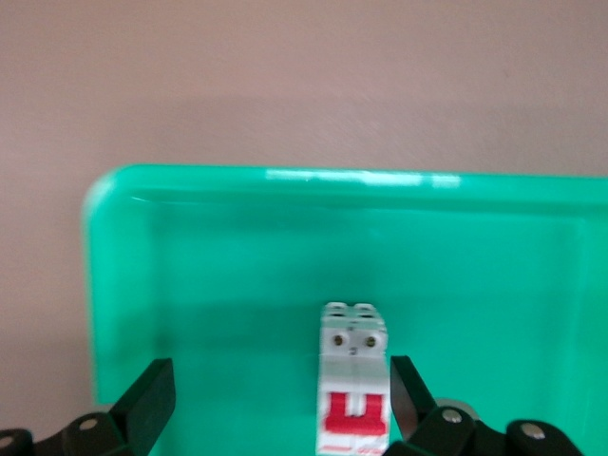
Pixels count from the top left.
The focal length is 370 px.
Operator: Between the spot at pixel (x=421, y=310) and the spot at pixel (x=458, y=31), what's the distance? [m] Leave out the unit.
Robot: 0.174
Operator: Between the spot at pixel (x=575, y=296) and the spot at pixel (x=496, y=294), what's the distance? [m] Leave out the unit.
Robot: 0.049
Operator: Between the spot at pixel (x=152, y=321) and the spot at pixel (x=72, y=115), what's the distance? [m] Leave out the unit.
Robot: 0.146
